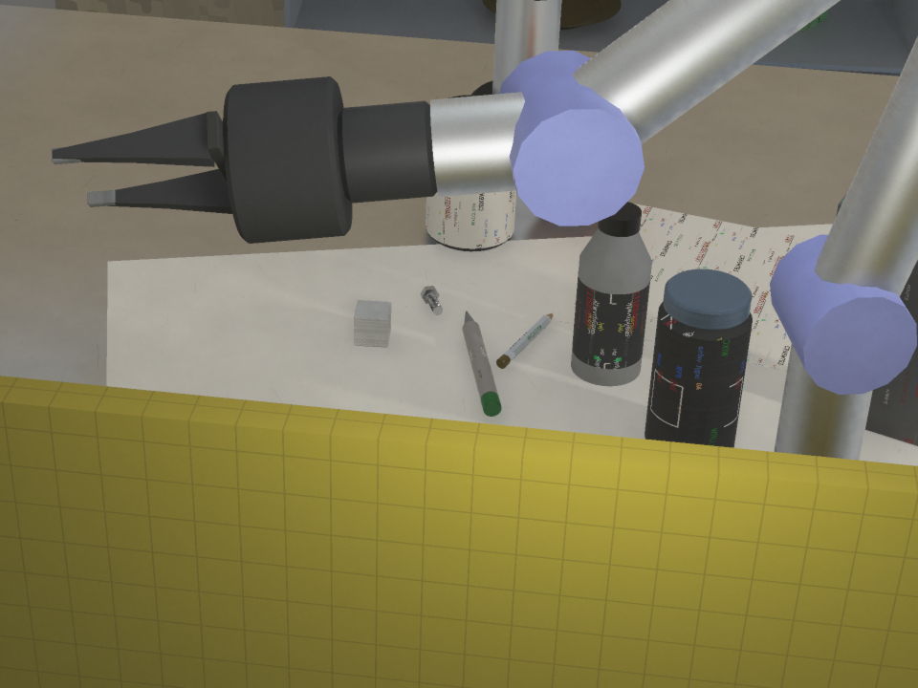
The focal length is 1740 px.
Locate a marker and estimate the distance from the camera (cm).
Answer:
(481, 367), 125.9 cm

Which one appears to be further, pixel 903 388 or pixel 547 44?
pixel 547 44

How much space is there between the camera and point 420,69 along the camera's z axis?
1.735 m

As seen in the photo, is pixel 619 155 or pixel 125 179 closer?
pixel 619 155

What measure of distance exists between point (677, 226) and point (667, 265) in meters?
0.067

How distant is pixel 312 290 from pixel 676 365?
34.6 centimetres

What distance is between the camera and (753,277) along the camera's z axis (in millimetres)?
1407

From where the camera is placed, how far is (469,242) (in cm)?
141.9

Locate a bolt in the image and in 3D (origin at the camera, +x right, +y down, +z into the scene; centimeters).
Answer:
(431,299), at (-2.1, -3.4, 134.4)

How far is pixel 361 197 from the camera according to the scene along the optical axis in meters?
0.912

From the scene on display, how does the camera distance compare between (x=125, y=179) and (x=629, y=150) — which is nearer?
(x=629, y=150)

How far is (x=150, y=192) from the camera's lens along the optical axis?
3.143ft

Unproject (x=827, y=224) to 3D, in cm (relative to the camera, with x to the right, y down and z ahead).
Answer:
(31.5, -10.3, 148.9)

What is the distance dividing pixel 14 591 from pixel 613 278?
53.0cm

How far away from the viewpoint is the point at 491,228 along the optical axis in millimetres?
1417

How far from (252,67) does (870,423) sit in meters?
0.776

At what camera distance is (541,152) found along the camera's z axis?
878 millimetres

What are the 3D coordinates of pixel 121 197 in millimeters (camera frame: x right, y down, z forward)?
(-186, -81, 958)

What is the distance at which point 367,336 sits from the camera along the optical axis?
4.252ft
